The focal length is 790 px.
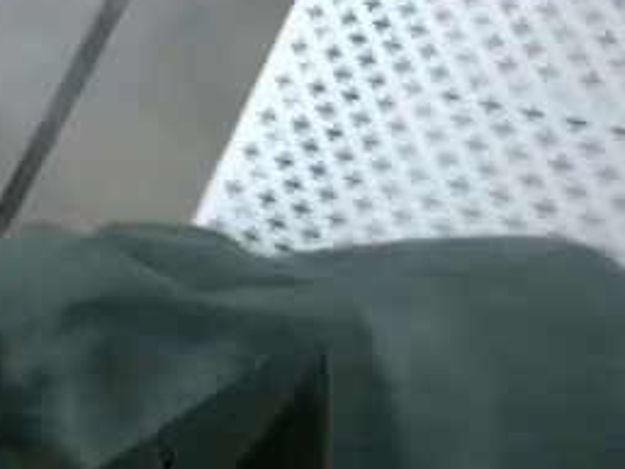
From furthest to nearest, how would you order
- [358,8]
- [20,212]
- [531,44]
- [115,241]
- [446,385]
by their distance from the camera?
1. [20,212]
2. [358,8]
3. [531,44]
4. [115,241]
5. [446,385]

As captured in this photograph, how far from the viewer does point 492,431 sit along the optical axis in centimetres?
20.0

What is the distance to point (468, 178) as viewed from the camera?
26.7 cm

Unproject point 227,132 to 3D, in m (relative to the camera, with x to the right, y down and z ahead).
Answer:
(-0.167, -0.207, 1.644)

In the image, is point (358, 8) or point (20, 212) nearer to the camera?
point (358, 8)

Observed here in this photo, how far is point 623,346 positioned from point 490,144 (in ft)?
0.314

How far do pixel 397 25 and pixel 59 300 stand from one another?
0.163 m

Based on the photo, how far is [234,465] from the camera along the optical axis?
70 millimetres

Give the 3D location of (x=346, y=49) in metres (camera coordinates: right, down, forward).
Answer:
(0.014, -0.072, 0.310)

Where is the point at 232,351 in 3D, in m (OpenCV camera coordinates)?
(-0.020, 0.031, 0.211)

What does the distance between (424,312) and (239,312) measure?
0.169 feet

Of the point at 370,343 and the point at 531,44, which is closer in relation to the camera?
the point at 370,343

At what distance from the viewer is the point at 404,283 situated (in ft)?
0.759

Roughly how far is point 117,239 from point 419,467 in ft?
0.357

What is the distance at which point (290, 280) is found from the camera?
24.0cm

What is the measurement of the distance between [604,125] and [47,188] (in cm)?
171.8

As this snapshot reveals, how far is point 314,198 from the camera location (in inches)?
11.53

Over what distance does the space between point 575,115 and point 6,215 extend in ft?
5.838

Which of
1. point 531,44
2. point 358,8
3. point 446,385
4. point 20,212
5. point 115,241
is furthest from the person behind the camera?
point 20,212

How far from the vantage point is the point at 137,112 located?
70.23 inches

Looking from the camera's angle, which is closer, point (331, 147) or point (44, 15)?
point (331, 147)

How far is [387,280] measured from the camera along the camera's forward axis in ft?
0.768

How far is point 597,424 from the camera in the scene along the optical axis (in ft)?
0.629
